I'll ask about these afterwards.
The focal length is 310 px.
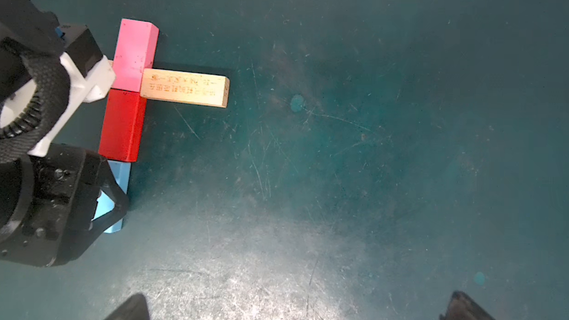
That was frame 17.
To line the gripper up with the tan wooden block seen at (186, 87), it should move 93 mm to the left and 3 mm up.
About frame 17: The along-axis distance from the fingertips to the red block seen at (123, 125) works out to 194 mm.
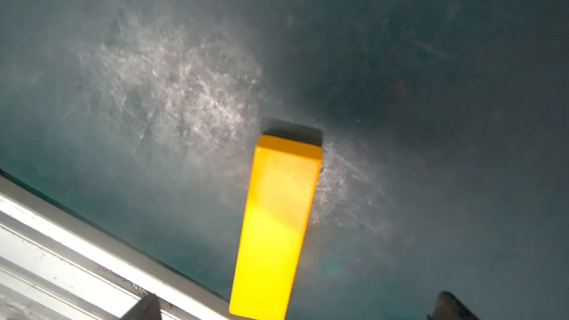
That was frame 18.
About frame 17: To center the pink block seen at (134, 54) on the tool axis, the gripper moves 142 mm to the left and 27 mm up.
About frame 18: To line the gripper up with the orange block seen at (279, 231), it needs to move 5 mm to the left.
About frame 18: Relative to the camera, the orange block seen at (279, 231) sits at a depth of 146 mm.
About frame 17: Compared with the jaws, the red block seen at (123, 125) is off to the left.
